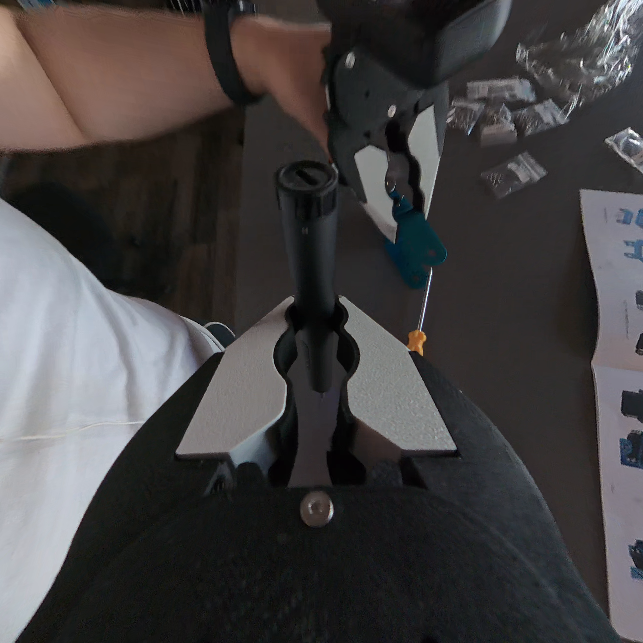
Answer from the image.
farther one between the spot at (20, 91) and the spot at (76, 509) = spot at (20, 91)
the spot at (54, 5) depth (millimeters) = 214
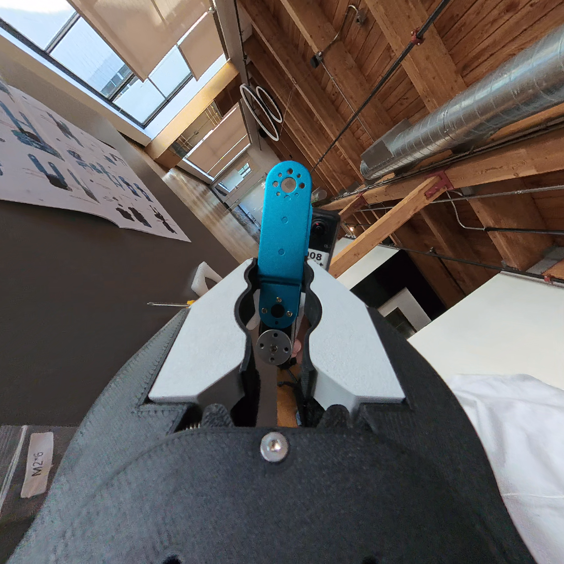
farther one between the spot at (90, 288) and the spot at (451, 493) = spot at (90, 288)
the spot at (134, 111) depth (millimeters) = 4889
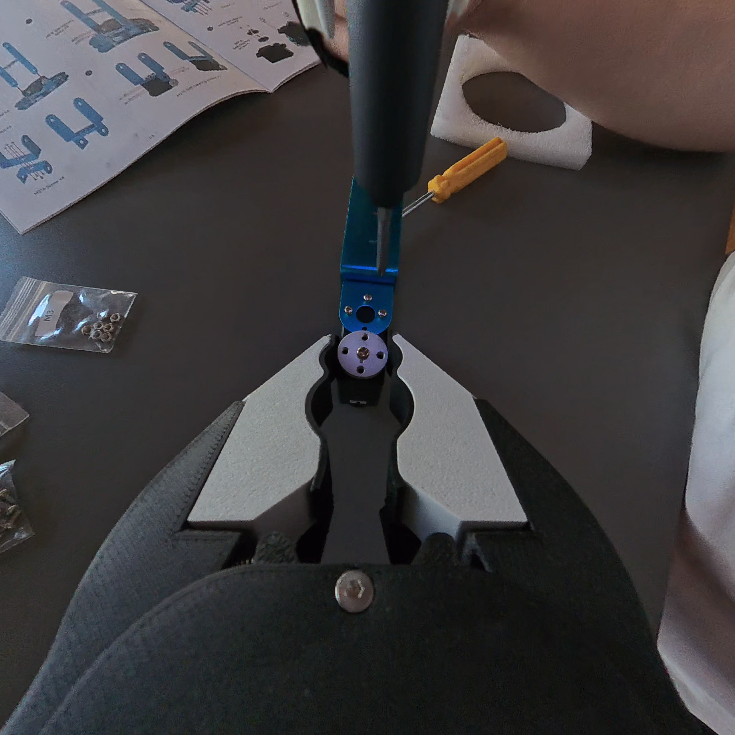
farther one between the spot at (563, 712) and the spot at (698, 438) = spot at (698, 438)
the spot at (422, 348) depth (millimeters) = 187
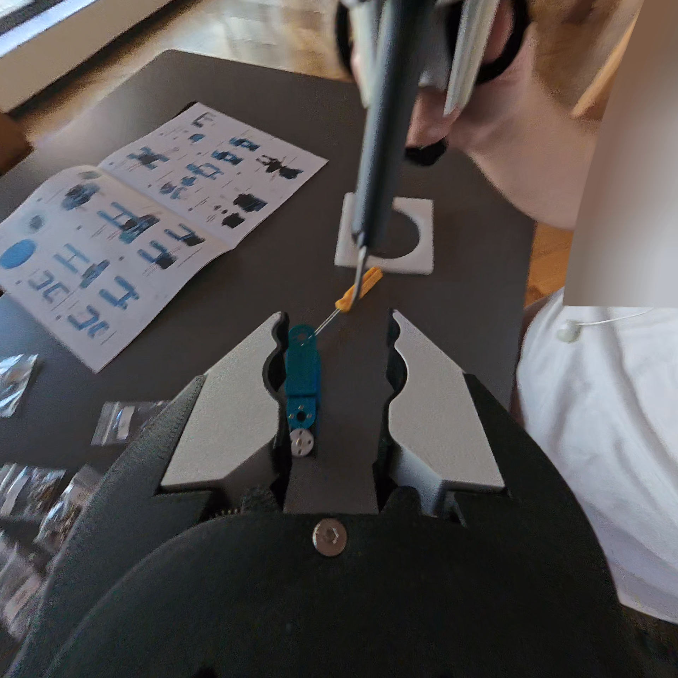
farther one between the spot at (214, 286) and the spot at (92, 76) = spot at (92, 76)
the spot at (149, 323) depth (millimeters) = 322
